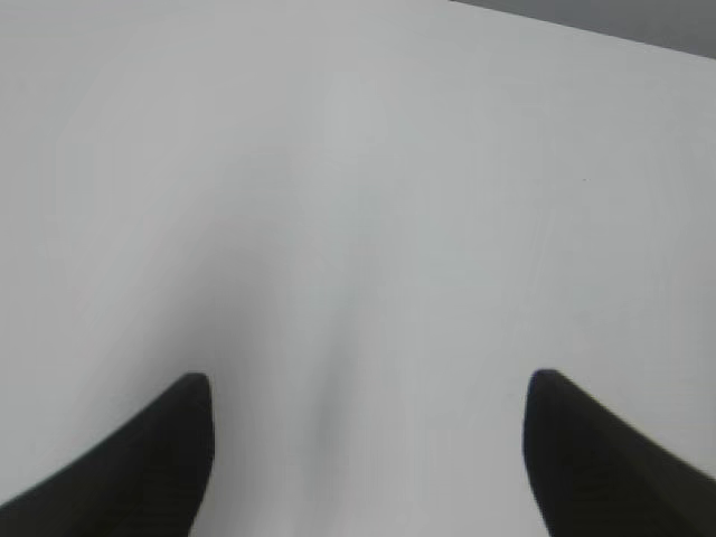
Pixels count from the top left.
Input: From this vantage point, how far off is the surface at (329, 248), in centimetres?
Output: 30 centimetres
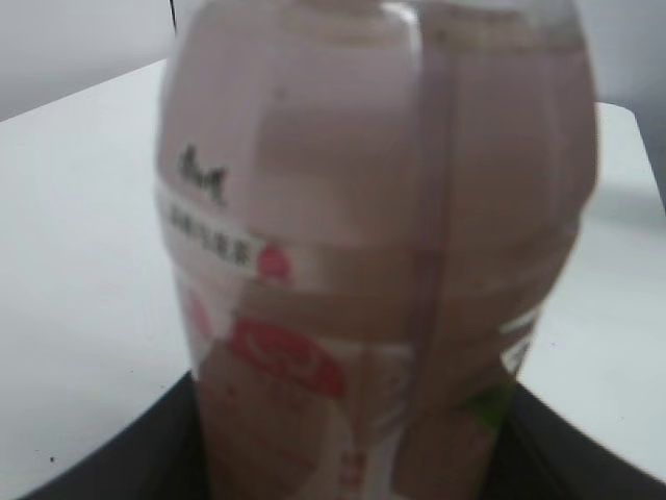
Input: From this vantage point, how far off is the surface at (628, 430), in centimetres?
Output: 19 centimetres
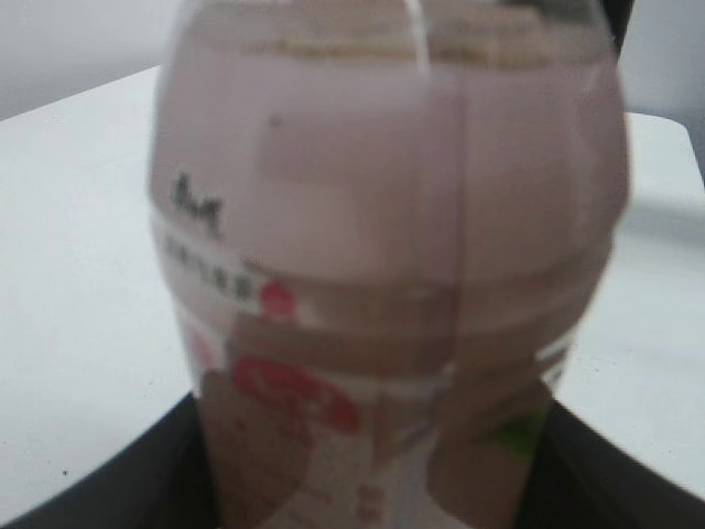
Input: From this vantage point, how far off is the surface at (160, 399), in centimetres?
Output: 21 centimetres
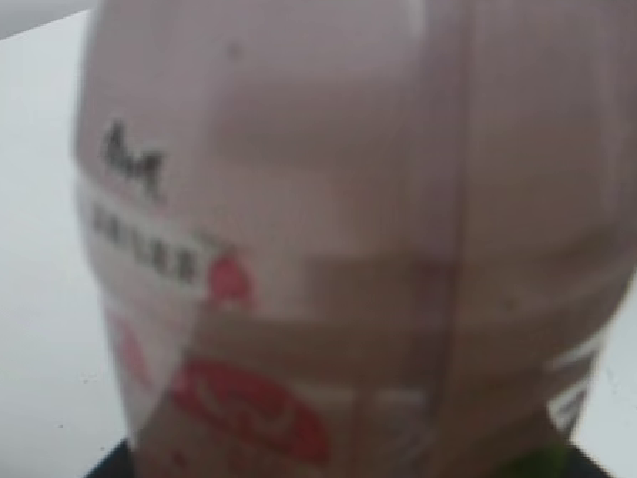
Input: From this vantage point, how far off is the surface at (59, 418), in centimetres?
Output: 21 centimetres
